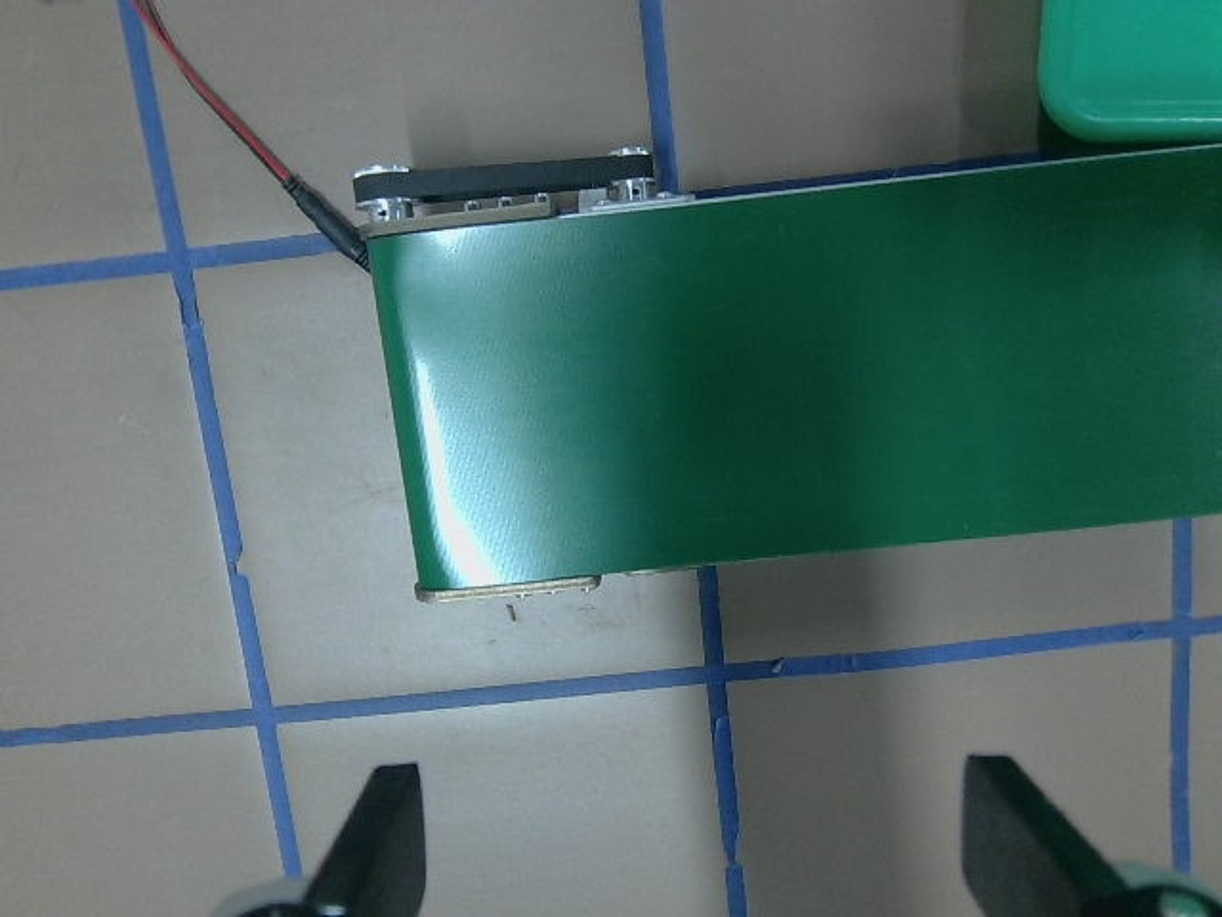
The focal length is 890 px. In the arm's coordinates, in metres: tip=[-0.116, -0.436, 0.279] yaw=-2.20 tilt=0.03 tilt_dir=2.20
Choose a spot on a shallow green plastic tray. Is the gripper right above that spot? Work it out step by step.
Shallow green plastic tray: at (1131, 67)
Going straight down, the gripper lands at: (654, 526)
Gap right in the picture ~ 0.223 m
Gap up in the picture ~ 0.197 m
Picture right, in the arm's axes = (cos(yaw), sin(yaw)) = (cos(-2.20), sin(-2.20)) = (-0.589, -0.808)
Picture up, in the arm's axes = (-sin(yaw), cos(yaw)) = (0.808, -0.589)
Move = gap right * picture right + gap up * picture up = 0.223 * (-0.589, -0.808) + 0.197 * (0.808, -0.589) = (0.028, -0.296) m
Goal = tip + move = (-0.116, -0.436) + (0.028, -0.296) = (-0.088, -0.732) m
Distance to move = sqrt(0.028**2 + (-0.296)**2) = 0.297 m
Lined up (within 0.02 m)? 0.297 >= 0.02, so no
